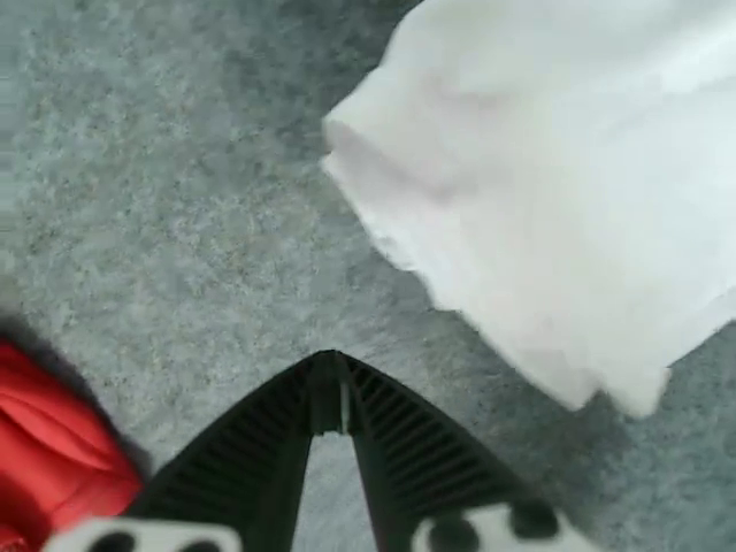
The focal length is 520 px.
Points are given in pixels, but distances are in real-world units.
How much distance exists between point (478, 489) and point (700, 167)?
157 millimetres

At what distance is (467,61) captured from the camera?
170 millimetres

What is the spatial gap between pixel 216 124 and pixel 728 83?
0.569 ft

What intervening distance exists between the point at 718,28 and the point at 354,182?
0.129 m

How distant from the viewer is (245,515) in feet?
0.269

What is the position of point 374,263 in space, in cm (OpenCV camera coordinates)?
(0.3, -0.5, 19.7)

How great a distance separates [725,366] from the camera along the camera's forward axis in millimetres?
214

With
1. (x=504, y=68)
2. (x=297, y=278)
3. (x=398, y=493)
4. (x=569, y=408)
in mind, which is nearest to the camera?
(x=398, y=493)

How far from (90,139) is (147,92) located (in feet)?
0.089

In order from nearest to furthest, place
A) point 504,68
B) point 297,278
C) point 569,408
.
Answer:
point 504,68 → point 297,278 → point 569,408

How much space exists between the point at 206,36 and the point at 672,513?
0.272 meters

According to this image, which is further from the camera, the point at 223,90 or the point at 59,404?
the point at 59,404

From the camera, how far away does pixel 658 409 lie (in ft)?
0.726

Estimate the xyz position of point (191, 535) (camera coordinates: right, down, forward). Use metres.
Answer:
(-0.025, 0.036, 0.073)

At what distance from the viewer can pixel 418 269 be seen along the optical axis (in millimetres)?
195

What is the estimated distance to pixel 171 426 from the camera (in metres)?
0.223

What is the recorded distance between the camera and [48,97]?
0.576 ft

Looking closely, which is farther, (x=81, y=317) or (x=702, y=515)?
(x=702, y=515)

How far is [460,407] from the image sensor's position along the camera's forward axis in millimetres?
220

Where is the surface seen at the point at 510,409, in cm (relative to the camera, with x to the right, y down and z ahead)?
(6.1, 5.6, 22.1)

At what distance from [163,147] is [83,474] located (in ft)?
0.441

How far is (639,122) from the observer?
0.176m
